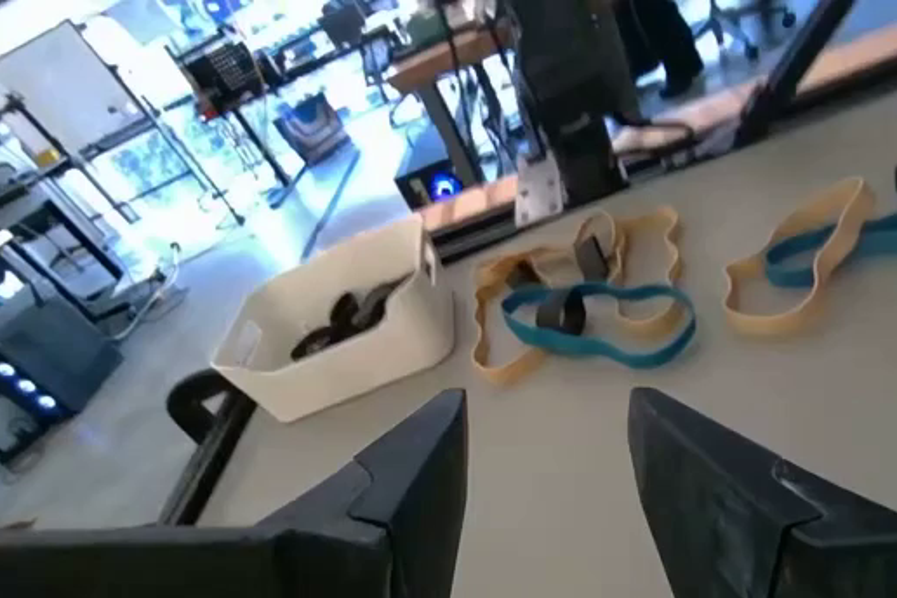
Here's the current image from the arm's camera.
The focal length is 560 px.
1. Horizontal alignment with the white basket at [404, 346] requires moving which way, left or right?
left
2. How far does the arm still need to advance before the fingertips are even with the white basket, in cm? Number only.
31.7
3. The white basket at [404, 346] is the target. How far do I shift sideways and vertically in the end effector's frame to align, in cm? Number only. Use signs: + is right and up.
-8.4, -11.9
